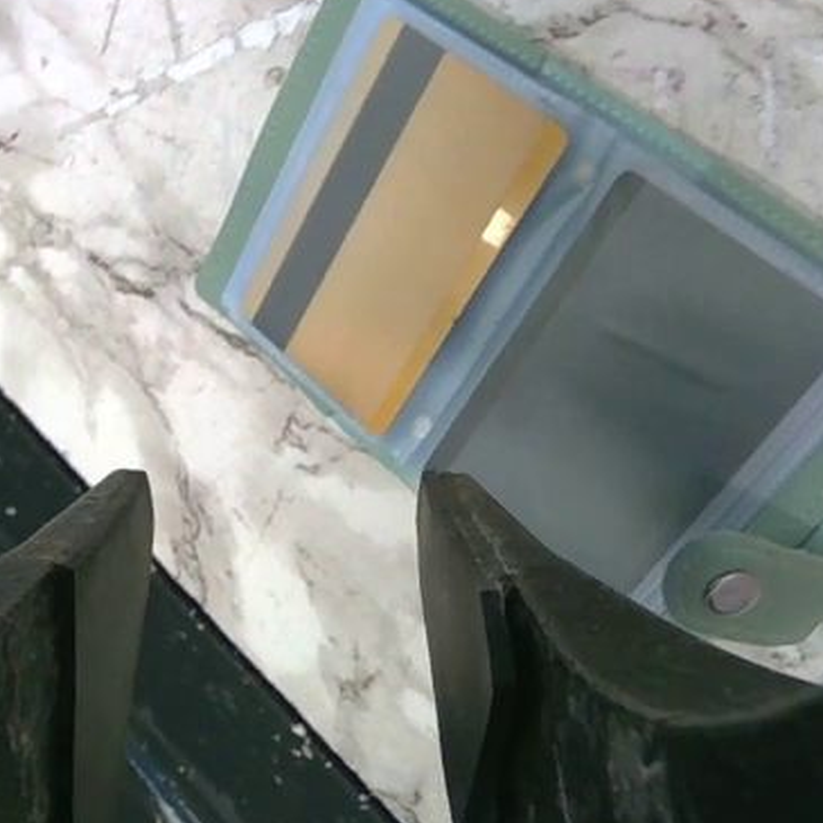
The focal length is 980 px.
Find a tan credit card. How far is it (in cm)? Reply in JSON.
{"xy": [434, 161], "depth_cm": 22.1}
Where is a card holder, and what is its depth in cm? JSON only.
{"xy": [607, 339], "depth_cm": 20.4}
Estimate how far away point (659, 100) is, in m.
0.20
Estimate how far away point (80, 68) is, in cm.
30.1
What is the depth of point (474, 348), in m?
0.22
